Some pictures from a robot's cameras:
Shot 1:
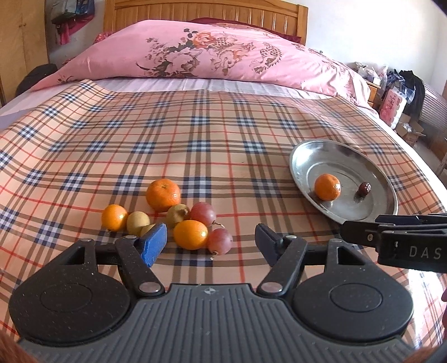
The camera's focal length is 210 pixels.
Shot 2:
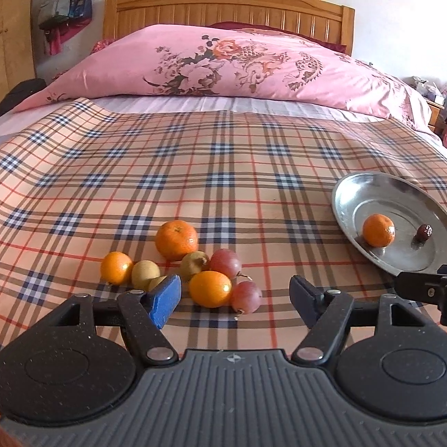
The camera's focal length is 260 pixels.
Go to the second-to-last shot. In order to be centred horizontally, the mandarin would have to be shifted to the left.
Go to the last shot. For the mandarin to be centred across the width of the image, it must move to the left.
